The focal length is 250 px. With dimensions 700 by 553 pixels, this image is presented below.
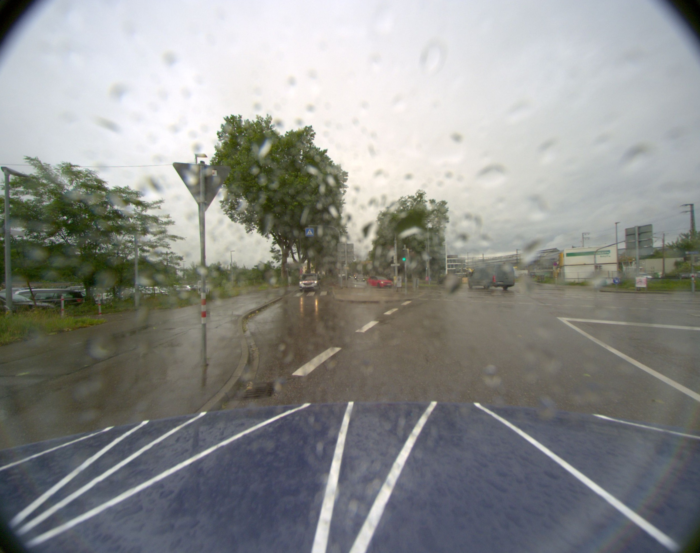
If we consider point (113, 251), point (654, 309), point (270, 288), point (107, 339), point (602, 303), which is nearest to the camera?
point (107, 339)

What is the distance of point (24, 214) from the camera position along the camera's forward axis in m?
9.88

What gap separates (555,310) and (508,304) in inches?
75.0

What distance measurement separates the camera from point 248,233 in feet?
126

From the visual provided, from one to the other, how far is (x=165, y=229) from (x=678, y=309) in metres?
24.5

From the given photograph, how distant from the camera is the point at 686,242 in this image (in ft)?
153

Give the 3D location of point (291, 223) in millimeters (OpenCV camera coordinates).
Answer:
(-9163, -8486, 37474)

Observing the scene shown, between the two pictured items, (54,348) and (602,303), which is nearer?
(54,348)

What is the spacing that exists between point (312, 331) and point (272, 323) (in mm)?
2146

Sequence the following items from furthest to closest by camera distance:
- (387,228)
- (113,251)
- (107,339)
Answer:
(387,228), (113,251), (107,339)

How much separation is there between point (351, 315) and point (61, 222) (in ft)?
45.0

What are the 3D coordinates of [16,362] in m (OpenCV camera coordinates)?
(-6.34, 1.57, 4.65)

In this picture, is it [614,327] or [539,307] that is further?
[539,307]

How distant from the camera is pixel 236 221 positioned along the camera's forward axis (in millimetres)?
38315

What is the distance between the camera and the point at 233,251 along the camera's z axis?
30356 millimetres

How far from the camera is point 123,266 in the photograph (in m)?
12.1

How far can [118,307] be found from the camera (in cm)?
1159

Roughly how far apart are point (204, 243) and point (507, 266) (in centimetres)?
2454

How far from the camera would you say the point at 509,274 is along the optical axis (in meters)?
22.4

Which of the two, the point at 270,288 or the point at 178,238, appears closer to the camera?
the point at 178,238

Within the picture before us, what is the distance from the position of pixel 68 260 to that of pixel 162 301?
4324 millimetres

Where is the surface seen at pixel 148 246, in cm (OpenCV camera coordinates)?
(-1120, -178, 1355)

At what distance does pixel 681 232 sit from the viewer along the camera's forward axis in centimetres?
5308
